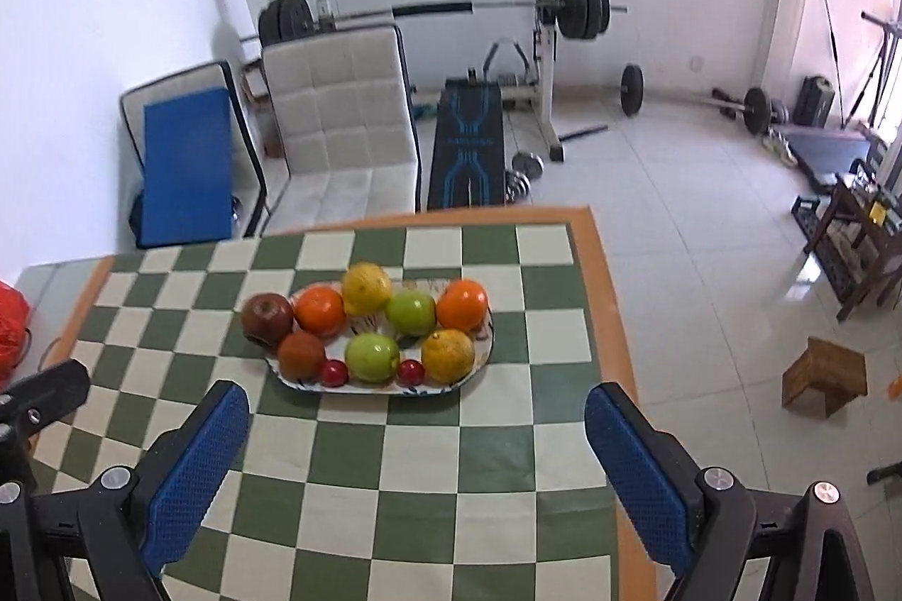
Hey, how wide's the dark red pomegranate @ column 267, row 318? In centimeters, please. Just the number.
6.4
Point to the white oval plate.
column 486, row 350
